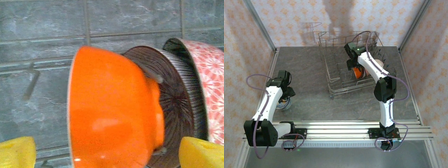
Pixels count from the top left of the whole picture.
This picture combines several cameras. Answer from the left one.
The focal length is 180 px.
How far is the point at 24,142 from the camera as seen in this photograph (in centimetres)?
8.3

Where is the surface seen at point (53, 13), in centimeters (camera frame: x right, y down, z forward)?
(-6.9, -8.4, 21.1)

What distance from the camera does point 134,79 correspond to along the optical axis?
122mm

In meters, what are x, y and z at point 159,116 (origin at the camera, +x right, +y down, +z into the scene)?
(0.032, 0.022, 0.125)

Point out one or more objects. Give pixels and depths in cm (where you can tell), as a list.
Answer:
- brown striped bowl (176, 107)
- pink patterned bowl (223, 97): 11.4 cm
- bright orange bowl (110, 115): 10.5 cm
- rack floor (26, 59): 21.2 cm

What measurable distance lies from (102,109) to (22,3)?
175 mm

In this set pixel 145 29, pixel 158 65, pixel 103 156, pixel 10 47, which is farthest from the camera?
pixel 145 29

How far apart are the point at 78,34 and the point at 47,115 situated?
0.348 feet

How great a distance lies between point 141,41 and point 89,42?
0.220 feet

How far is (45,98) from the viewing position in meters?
0.221

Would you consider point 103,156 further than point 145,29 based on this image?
No

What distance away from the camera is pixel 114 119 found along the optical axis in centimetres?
10.6

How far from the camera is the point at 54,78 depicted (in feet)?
0.724

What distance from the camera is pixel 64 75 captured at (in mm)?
222

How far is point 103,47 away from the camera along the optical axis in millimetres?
228

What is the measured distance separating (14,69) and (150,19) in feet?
0.588

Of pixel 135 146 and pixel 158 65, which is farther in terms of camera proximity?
pixel 158 65

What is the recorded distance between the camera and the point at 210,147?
8.1cm
